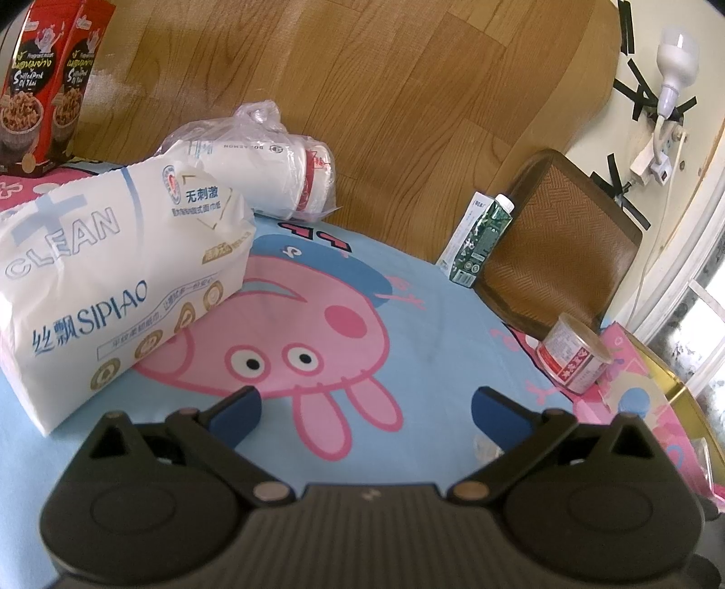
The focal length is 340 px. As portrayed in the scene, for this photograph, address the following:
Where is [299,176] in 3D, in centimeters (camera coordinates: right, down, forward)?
(-6.5, -12.2, 28.6)

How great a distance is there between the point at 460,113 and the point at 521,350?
0.970 ft

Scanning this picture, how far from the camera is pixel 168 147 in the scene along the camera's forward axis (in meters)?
0.230

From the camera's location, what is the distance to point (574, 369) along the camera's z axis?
300 millimetres

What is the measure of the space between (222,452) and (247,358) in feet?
0.326

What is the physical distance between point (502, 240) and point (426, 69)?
0.263 metres

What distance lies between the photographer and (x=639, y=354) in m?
0.313

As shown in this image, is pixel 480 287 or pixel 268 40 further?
pixel 480 287

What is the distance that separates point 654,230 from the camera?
51.0 cm

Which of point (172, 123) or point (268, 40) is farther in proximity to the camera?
point (172, 123)

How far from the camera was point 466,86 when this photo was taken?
337 mm

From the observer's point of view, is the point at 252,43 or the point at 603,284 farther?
the point at 603,284

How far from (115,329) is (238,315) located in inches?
3.69

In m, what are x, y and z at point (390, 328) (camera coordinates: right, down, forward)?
(0.015, 0.013, 0.249)

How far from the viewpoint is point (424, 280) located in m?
0.363

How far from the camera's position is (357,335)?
224mm

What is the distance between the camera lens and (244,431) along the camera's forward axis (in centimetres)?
11.7
